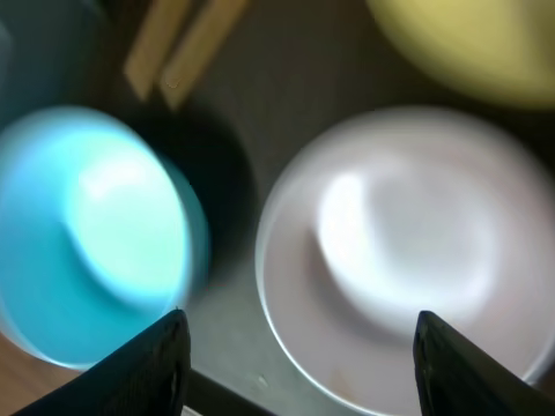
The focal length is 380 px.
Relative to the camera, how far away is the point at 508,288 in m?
0.182

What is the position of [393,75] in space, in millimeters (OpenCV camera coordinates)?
(63, -71, 198)

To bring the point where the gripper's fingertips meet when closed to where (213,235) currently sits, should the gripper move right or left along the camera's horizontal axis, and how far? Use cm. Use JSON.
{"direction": "left", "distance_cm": 4.2}

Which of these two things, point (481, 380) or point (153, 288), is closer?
point (481, 380)

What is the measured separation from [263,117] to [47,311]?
0.163 metres

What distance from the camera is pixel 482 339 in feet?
0.608

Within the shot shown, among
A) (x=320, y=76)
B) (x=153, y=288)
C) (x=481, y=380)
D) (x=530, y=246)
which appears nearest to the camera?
(x=481, y=380)

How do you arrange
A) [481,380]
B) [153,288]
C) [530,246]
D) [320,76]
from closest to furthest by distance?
[481,380] → [530,246] → [320,76] → [153,288]

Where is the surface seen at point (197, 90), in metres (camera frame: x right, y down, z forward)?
(-0.048, -0.070, 0.227)

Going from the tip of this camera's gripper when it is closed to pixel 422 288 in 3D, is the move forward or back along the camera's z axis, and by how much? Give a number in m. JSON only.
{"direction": "forward", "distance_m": 0.093}

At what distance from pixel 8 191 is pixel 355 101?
0.191 m

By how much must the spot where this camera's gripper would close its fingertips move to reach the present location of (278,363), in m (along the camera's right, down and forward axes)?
(-0.004, 0.054, 0.120)

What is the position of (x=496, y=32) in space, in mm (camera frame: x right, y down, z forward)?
(111, -89, 182)

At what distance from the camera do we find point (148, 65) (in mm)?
234

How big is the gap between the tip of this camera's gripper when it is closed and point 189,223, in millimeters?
102

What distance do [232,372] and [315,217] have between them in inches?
4.05

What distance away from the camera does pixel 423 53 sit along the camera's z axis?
0.190m

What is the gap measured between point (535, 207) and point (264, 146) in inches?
5.75

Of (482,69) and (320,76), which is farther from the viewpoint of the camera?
(320,76)

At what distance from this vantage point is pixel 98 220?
0.239 metres

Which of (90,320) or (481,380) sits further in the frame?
(90,320)

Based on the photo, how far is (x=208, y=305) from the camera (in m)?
0.225

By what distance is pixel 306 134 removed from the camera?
0.210 meters

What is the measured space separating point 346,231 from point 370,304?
0.042 m

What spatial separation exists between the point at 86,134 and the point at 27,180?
4.7cm

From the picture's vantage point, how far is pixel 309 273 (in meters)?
0.209

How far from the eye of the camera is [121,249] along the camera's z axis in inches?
9.36
